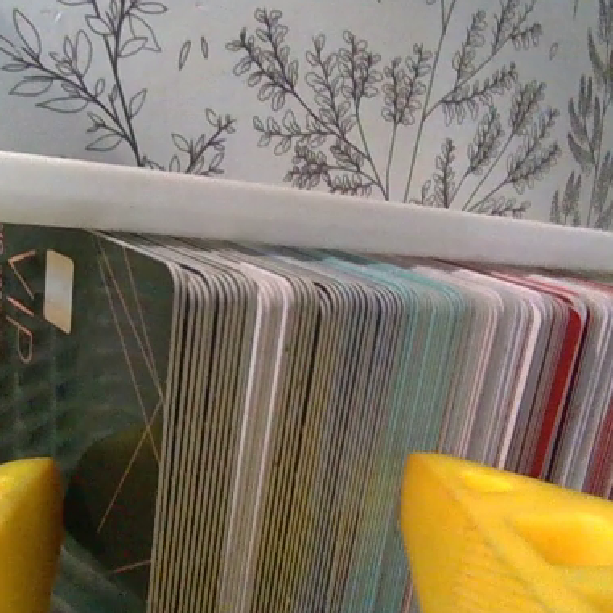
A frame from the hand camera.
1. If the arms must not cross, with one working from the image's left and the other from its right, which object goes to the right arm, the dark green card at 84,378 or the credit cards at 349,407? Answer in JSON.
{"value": "the credit cards"}
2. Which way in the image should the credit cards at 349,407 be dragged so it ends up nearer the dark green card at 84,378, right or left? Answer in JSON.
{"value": "left"}
